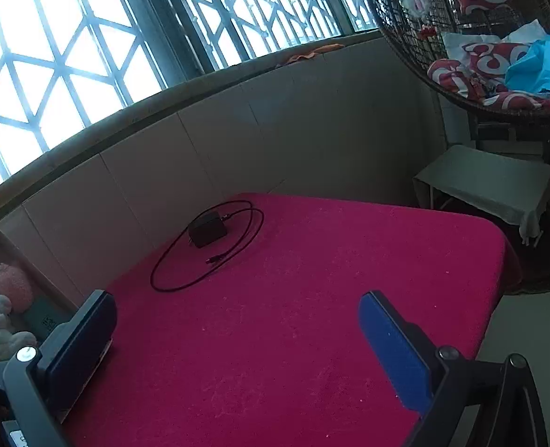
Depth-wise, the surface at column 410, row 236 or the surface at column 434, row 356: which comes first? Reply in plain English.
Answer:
The surface at column 434, row 356, I think.
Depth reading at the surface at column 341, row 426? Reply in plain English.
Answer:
Around 19.1 centimetres.
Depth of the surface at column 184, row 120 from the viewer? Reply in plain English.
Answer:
It's about 60.9 centimetres away.
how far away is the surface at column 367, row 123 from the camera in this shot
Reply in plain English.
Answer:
I'd say 109.6 centimetres.
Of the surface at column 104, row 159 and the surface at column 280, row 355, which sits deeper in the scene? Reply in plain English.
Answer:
The surface at column 104, row 159 is further away.
